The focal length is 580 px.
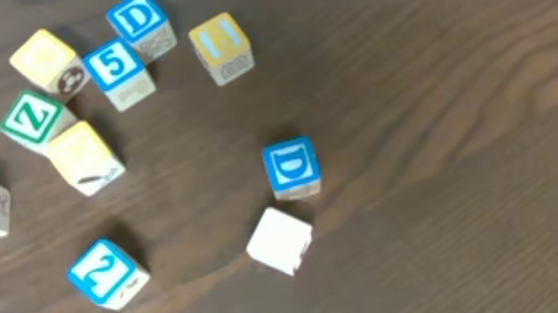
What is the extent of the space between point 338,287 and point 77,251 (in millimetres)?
173

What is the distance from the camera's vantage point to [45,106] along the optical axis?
1.315ft

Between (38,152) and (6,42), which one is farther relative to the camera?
(6,42)

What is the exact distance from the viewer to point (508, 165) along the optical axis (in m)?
0.40

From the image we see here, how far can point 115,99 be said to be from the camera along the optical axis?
41.9cm

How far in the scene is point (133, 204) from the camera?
0.41 metres

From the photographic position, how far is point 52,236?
0.41 metres

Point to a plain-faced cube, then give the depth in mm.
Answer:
(278, 240), 358 mm

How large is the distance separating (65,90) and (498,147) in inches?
11.92

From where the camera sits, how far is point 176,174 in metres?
0.41

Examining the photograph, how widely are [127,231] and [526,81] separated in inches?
11.94

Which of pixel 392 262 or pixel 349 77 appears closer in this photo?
pixel 392 262

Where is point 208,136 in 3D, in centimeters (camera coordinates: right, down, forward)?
(-4.7, -1.3, 42.1)

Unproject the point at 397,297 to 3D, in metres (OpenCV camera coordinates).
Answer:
(0.079, 0.093, 0.370)

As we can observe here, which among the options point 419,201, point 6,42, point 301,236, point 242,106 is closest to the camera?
point 301,236

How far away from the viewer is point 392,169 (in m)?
0.40

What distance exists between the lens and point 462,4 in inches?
17.49

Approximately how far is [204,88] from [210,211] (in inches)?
3.62
